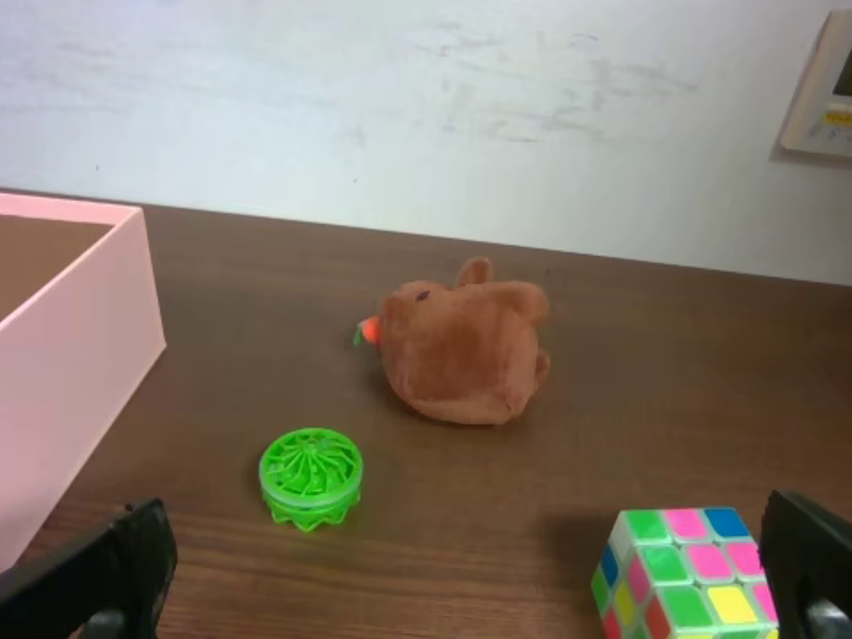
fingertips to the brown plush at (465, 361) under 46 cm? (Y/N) Y
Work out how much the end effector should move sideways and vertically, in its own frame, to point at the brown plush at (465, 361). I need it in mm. It's 7 mm right and 94 mm down in the gripper's frame.
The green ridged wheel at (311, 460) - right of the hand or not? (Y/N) N
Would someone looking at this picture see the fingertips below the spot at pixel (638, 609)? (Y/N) N.
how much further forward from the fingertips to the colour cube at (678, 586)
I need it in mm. 88 mm ahead.
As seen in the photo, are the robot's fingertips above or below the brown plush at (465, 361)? The robot's fingertips appear below the brown plush at (465, 361) in the photo.
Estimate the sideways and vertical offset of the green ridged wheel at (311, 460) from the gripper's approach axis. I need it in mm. Shift 73 mm left and 120 mm down.
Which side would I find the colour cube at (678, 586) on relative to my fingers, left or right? Confirmed: right.
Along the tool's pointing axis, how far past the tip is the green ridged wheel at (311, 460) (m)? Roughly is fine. Approximately 0.17 m.
